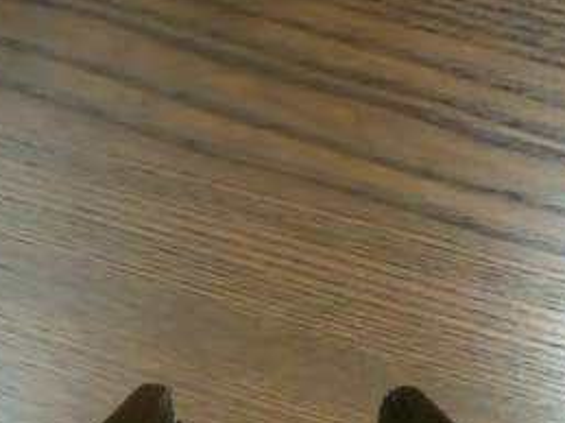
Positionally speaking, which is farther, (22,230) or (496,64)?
(22,230)

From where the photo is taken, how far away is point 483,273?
0.150 meters

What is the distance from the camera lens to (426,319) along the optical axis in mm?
159

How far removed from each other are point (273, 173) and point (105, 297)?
0.059 meters

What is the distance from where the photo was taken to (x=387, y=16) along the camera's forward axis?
0.127 meters

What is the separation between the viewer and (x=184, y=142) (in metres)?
0.150

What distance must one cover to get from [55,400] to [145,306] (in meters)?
0.050

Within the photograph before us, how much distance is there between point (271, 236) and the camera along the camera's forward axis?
157mm

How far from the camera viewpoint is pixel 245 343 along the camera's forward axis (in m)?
0.175

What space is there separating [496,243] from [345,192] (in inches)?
1.27

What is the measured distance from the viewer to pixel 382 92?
13.4 centimetres

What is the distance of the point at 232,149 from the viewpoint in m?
0.148

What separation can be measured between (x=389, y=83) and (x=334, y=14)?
1.7cm

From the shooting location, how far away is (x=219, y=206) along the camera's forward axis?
156mm

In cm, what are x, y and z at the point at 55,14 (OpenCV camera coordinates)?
(-4.6, -4.0, 14.1)

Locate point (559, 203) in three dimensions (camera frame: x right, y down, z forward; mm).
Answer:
(54, -2, 138)

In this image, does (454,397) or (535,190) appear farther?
(454,397)

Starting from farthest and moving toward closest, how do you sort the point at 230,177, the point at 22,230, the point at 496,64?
the point at 22,230 > the point at 230,177 > the point at 496,64

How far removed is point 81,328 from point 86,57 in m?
0.075

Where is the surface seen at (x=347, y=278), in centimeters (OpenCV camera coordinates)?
(1.4, 1.4, 15.8)

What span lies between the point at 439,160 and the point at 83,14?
3.02 inches

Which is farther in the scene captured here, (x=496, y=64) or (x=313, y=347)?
(x=313, y=347)

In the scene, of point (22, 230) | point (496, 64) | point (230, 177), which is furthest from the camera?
point (22, 230)
